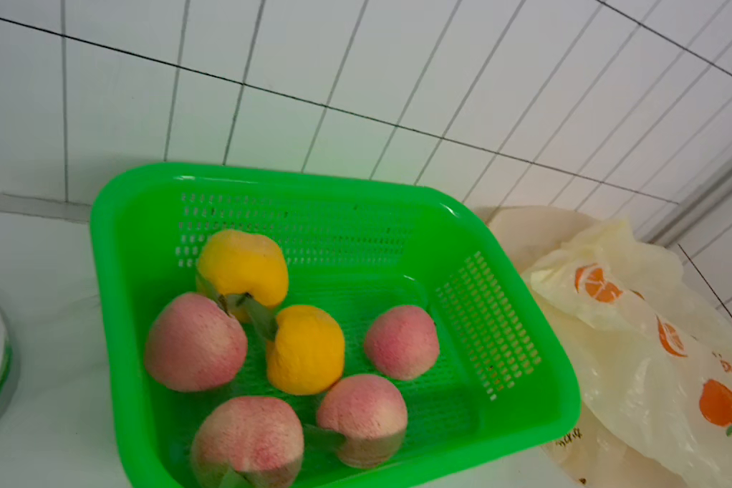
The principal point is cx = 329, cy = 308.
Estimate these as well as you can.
Q: Express the location of the reddish peach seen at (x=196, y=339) relative to the camera as a 3D vector in cm, with the axes being x right, y down, z forward.
A: (-10.8, 1.5, 32.8)
